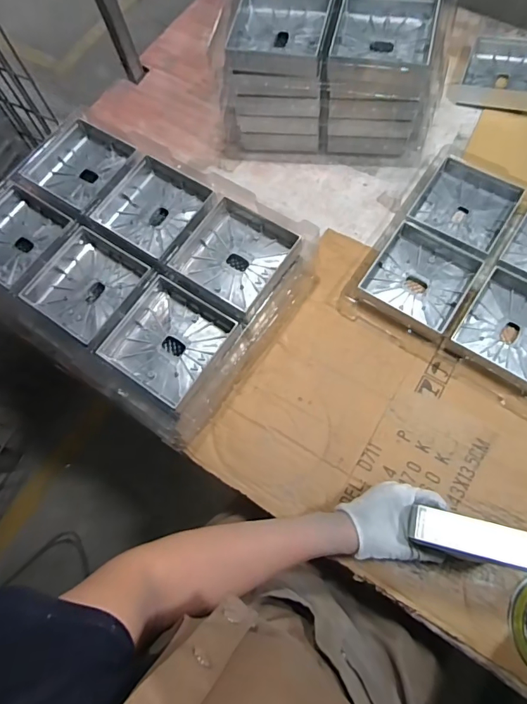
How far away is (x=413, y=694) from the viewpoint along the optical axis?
55.2cm

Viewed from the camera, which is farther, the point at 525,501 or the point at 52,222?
the point at 52,222

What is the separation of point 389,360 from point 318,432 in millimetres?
148

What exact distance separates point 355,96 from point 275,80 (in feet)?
0.40

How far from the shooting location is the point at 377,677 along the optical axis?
52.0cm

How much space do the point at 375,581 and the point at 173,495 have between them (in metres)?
0.97

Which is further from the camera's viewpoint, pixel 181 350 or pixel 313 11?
pixel 313 11

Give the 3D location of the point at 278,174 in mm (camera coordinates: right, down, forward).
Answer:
(27, -319, 784)

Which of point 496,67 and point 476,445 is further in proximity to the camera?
point 496,67

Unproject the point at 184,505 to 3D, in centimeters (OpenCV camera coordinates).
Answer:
(-25.5, 49.0, 140.0)

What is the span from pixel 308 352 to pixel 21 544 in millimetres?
1258

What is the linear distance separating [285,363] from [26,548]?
1219mm

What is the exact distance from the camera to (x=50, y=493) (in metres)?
1.41

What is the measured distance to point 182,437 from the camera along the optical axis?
57.1cm

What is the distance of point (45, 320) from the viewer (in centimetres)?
61.0

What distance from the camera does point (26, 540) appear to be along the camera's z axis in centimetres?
137.9

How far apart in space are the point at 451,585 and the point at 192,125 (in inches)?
33.79

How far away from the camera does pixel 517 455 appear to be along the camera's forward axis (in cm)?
58.4

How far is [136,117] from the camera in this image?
0.86 metres

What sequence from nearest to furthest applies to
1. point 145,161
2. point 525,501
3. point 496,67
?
point 525,501 < point 145,161 < point 496,67

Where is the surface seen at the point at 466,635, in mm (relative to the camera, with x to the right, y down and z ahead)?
(245, 342, 528)

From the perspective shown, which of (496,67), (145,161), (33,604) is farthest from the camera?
(496,67)

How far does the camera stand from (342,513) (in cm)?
48.2
